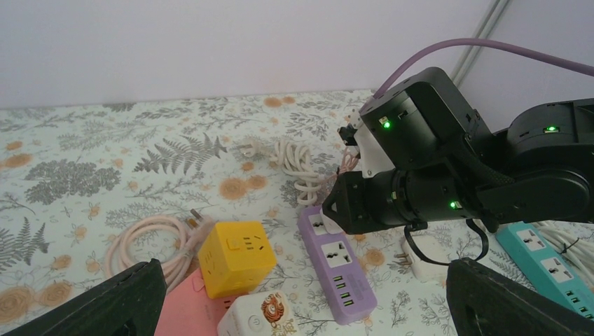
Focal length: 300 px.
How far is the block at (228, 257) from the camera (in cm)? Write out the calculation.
Actual size ≈ 8.1 cm
Endpoints: (200, 265), (271, 247)
Size in pixels = √((271 - 200)² + (265 - 247)²) = 73 px
Depth = focal length · actual size / size in pixels = 300 · 8.1 / 73 = 33.3 cm
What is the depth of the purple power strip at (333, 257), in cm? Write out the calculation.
Actual size ≈ 16.1 cm
Endpoints: (311, 207), (360, 319)
Size in pixels = √((360 - 311)² + (319 - 207)²) = 122 px
Depth = focal length · actual size / size in pixels = 300 · 16.1 / 122 = 39.6 cm
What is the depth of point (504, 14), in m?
0.721
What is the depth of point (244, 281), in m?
0.326
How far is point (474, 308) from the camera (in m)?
0.080
